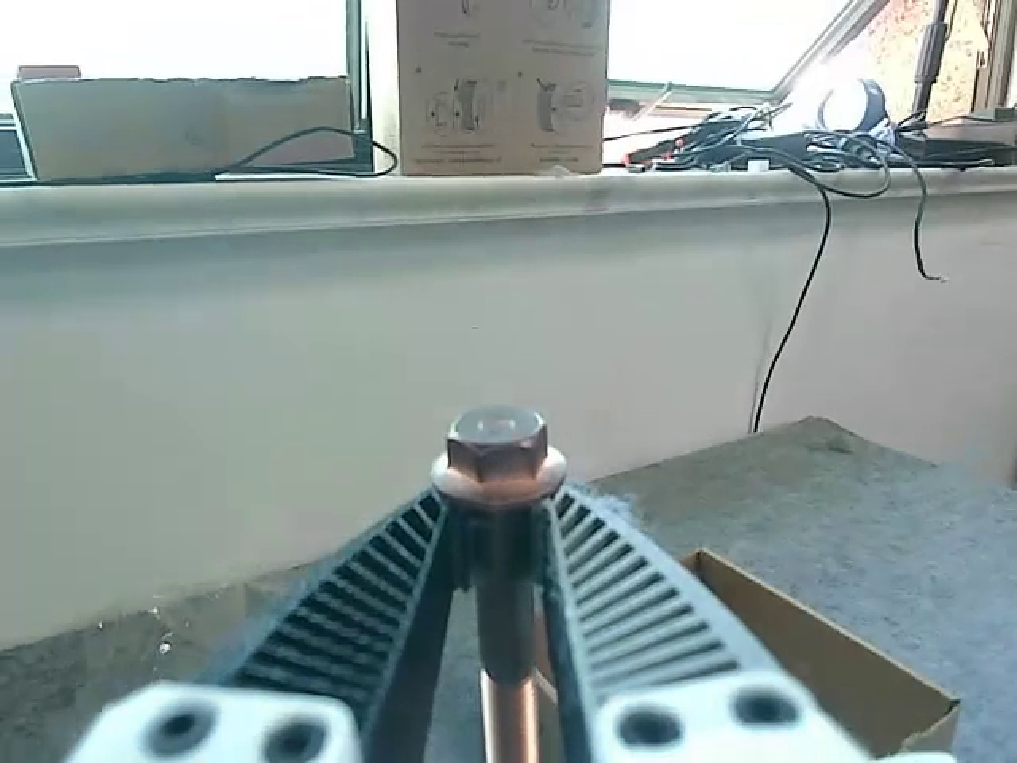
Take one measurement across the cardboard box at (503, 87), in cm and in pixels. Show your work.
True span ≈ 19.4 cm
Endpoints: (371, 87), (606, 87)
Span in pixels = 606 - 371 = 235 px
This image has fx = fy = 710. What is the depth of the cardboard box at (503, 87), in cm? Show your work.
Depth = focal length × true span / span in pixels = 710 × 19.4 / 235 = 58.6 cm
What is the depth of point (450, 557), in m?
0.12
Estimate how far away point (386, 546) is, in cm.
11.0
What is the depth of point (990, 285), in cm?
94.3
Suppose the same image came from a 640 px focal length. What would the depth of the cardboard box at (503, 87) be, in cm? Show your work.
Depth = focal length × true span / span in pixels = 640 × 19.4 / 235 = 52.8 cm
